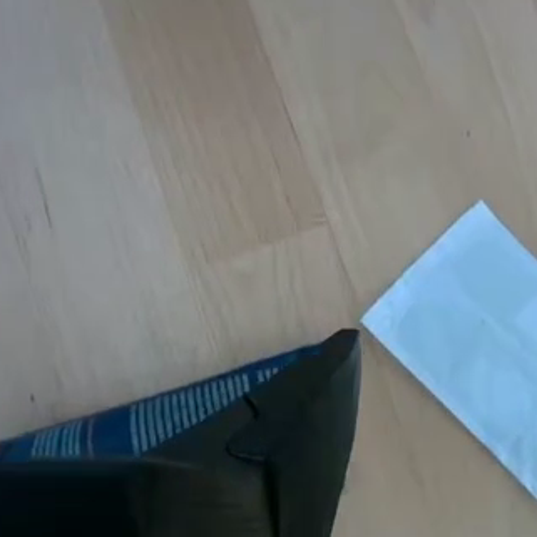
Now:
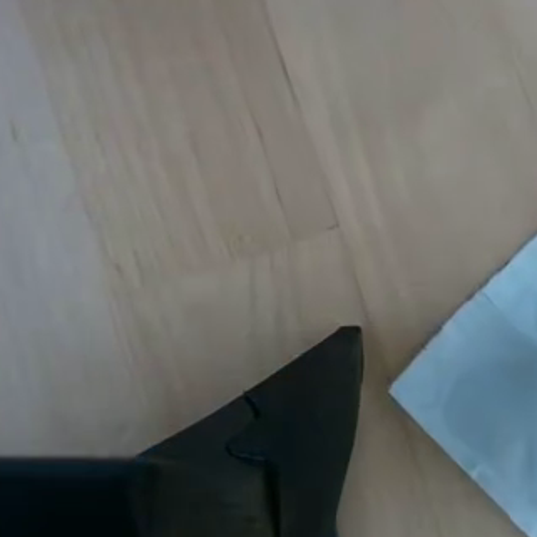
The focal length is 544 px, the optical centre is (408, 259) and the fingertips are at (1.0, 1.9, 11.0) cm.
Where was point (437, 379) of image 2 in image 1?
[393, 315]
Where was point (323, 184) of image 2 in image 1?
[317, 198]
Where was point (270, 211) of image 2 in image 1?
[283, 212]
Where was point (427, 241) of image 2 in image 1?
[384, 230]
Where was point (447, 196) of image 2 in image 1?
[396, 202]
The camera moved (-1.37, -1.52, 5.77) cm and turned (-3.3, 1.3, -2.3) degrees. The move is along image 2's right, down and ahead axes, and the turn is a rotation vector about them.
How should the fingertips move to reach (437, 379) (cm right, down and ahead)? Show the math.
Match in image 1: (393, 315)
Lens distortion: small
With the camera's turn undone = (393, 315) rotated by (3.3, -1.3, 2.3) degrees = (379, 283)
Shift in y = 283 - 379 = -96 px
Pixels from centre = 283 - 259 = 24 px
Depth = (focal length * move down - pixels from centre * move ahead) / shift = (544 * (-1.52) - 24 * 5.77) / (-96) = (-826.88 - 138.48) / (-96) = -965.36 / (-96) = 10.1 cm
Right of the camera = (x - centre x) * depth / focal length = (437 - 408) * 10.1 / 544 = 0.5 cm
Down from the camera = (y - centre y) * depth / focal length = (379 - 259) * 10.1 / 544 = 2.2 cm
Offset = (right, down, depth) - fingertips = (0.5, 2.2, 10.1) - (1.0, 1.9, 11.0) = (-0.5, 0.3, -0.9) cm
If I closed now, would that point be between the fingertips? yes
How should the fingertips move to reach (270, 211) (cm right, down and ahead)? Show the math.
Match in image 1: (283, 212)
Lens distortion: small
With the camera's turn undone = (283, 212) rotated by (3.3, -1.3, 2.3) degrees = (272, 175)
Shift in y = 175 - 211 = -36 px
Pixels from centre = 175 - 259 = -84 px
Depth = (focal length * move down - pixels from centre * move ahead) / shift = (544 * (-1.52) - (-84) * 5.77) / (-36) = (-826.88 - (-484.68)) / (-36) = -342.2 / (-36) = 9.5 cm
Right of the camera = (x - centre x) * depth / focal length = (270 - 408) * 9.5 / 544 = -2.4 cm
Down from the camera = (y - centre y) * depth / focal length = (211 - 259) * 9.5 / 544 = -0.8 cm
Offset = (right, down, depth) - fingertips = (-2.4, -0.8, 9.5) - (1.0, 1.9, 11.0) = (-3.4, -2.7, -1.5) cm
If I closed now, would that point be between the fingertips? no
